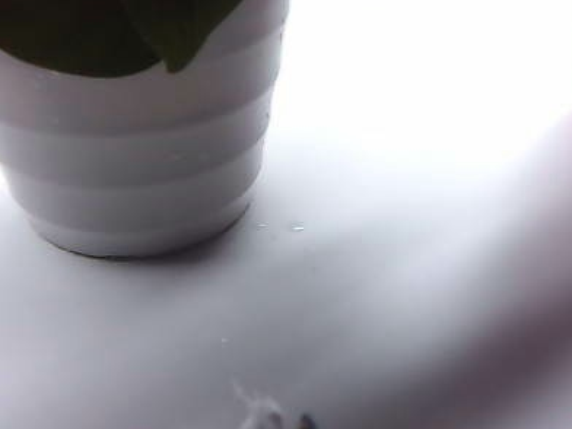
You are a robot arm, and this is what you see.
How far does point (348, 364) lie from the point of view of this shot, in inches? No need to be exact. 11in
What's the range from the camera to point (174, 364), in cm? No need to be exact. 27cm
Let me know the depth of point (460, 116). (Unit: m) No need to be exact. 0.43m
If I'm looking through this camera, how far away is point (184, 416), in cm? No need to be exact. 26cm
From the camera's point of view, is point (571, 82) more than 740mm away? no
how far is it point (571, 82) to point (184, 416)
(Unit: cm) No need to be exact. 37cm
